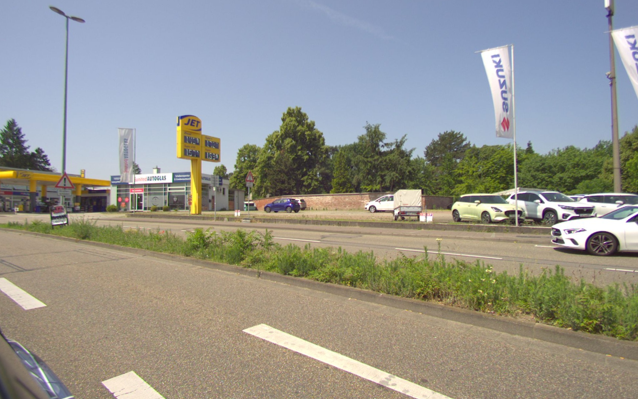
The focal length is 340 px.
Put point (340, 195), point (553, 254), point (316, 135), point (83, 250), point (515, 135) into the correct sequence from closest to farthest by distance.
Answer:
point (553, 254) → point (83, 250) → point (515, 135) → point (340, 195) → point (316, 135)

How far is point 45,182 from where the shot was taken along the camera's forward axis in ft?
156

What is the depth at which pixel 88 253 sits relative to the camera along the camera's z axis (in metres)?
10.4

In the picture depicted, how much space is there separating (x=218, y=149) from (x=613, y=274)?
2788cm

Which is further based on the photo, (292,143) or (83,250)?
(292,143)

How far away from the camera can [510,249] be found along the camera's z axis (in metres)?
10.6

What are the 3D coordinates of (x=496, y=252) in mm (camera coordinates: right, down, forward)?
(5045, 1462, 9905)

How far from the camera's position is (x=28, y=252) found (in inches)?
418

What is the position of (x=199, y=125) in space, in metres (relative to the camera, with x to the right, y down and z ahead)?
(-9.99, -5.98, 28.39)

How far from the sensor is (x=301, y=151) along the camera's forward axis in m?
64.0

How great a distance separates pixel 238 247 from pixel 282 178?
45.9 m

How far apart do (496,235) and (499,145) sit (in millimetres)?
74269

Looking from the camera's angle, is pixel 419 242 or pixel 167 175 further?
pixel 167 175

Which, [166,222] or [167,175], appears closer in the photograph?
[166,222]

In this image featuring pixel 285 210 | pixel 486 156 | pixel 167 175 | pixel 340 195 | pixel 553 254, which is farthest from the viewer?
pixel 486 156

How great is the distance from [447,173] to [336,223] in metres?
59.4

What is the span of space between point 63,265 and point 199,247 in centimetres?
324

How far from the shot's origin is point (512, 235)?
1427cm

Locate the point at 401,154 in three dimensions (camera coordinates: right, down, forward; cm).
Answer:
(1021, -541, 4252)

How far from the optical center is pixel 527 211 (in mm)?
16752

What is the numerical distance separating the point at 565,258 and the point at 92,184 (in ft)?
206

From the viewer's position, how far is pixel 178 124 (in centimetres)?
2710

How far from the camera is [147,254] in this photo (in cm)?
953
